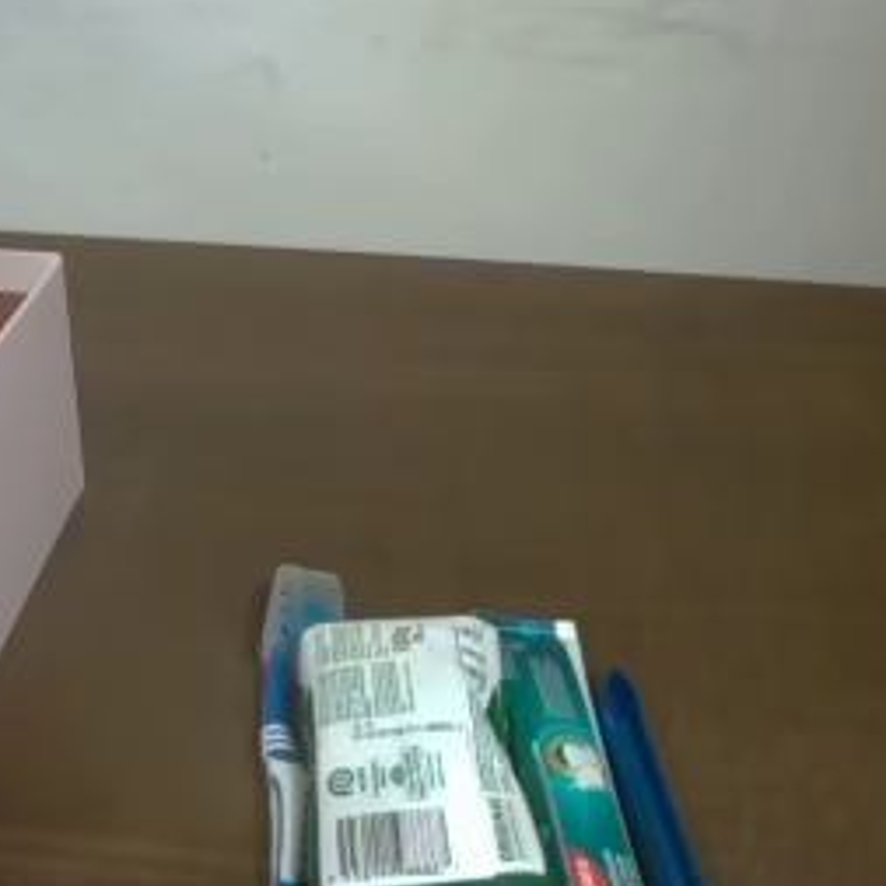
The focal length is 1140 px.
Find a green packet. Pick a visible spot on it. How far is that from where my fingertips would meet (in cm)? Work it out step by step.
Where the fingertips would meet: at (408, 798), depth: about 9.5 cm
Green packet: at (425, 856), depth: about 25.4 cm
Ahead = object depth - fingertip depth = 25.4 - 9.5 = 15.9 cm
Right of the fingertips: about 0.3 cm
Down from the fingertips: about 7.1 cm
Distance = sqrt(ahead^2 + right^2 + down^2) = sqrt(15.9^2 + 0.3^2 + 7.1^2) = 17.4 cm
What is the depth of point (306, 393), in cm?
49.1
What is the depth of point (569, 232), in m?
0.621
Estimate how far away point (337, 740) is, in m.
0.281
